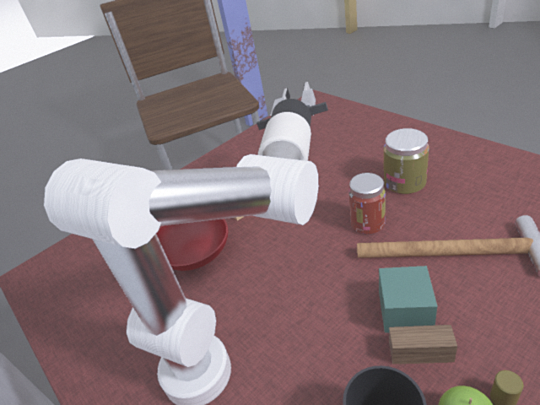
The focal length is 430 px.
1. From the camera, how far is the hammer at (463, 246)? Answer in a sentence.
The estimated depth of the hammer at (463, 246) from the camera is 67.8 cm.
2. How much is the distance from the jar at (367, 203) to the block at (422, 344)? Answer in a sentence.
The estimated distance from the block at (422, 344) to the jar at (367, 203) is 24.7 cm.
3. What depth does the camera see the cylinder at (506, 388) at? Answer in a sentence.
Judging by eye, the cylinder at (506, 388) is 48.5 cm from the camera.
